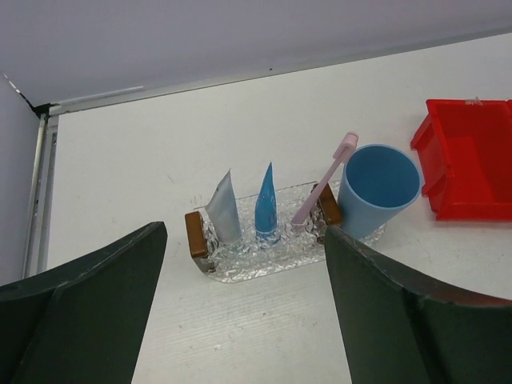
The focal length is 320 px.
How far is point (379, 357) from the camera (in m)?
0.084
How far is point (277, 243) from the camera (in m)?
0.447
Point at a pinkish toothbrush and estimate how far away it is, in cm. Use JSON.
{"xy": [346, 150], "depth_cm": 31.5}
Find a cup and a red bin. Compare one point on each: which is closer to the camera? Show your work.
Cup: at (381, 179), depth ≈ 41.4 cm
Red bin: at (461, 142), depth ≈ 53.2 cm
Compare the depths: 41.4 < 53.2
Closer to the camera: cup
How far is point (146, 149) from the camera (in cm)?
54.4
